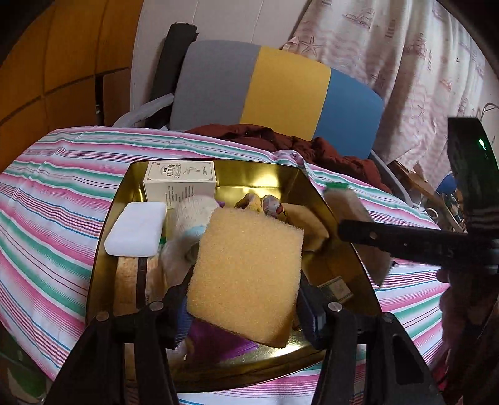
| camera-to-gold metal tin distance (mm) | 284 |
| the yellow sponge width (mm) | 52 |
| Distance (the white bar seen at [137, 229], the rolled sock seen at [193, 215]) (mm) | 73 |
